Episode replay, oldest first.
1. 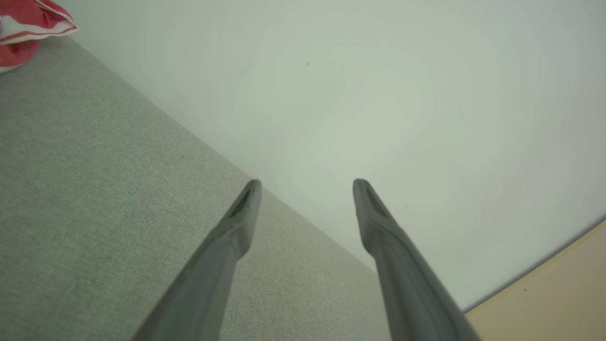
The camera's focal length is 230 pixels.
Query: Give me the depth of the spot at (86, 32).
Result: Estimated at 16 in.
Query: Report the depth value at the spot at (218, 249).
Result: The depth is 3 in.
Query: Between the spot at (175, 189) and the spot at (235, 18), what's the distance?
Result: I get 16 in.
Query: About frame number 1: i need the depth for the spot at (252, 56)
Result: It's roughly 20 in from the lens.
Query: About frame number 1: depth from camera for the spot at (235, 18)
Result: About 18 in from the camera.
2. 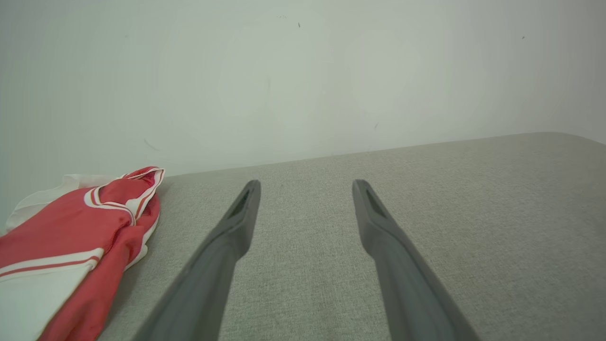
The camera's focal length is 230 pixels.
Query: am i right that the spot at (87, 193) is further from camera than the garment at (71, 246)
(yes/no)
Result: Yes.
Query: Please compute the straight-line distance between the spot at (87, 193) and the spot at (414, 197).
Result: Somewhere around 17 in.
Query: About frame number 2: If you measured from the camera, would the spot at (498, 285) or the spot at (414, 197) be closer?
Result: The spot at (498, 285) is closer to the camera.
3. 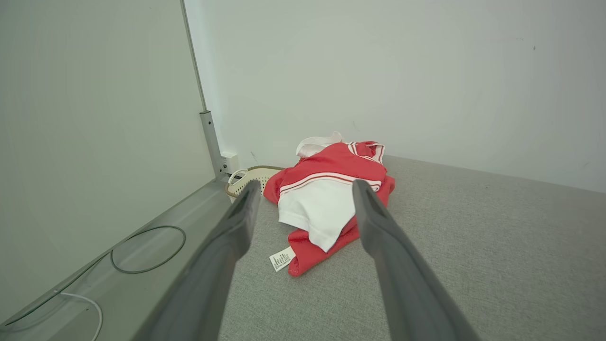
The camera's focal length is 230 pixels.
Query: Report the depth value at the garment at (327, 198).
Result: The depth is 12 in.
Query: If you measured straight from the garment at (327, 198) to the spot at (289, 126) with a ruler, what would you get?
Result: My estimate is 23 in.
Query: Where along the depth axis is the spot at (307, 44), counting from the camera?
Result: It's roughly 27 in from the lens.
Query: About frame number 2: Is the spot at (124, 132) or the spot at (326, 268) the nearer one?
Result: It looks like the spot at (326, 268) is nearer.
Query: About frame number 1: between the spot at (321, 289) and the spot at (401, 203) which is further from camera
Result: It's the spot at (401, 203).
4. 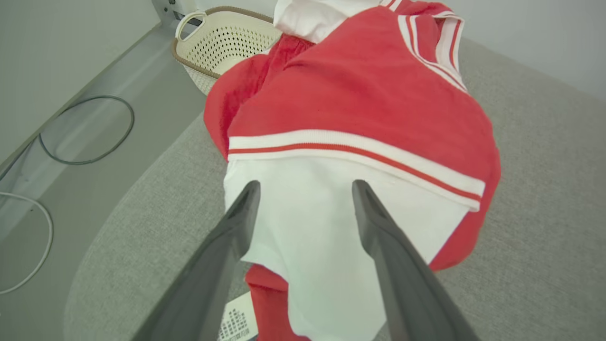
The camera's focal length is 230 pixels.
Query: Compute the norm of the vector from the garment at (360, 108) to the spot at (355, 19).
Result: It's about 3 in.
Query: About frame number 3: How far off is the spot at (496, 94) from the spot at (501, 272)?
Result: It comes to 19 in.
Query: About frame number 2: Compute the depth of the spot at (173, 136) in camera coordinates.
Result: It's roughly 22 in from the lens.
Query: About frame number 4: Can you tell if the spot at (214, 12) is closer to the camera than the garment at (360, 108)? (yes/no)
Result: No.
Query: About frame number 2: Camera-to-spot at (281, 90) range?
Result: It's 21 in away.
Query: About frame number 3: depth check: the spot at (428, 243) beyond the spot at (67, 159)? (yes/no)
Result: No.
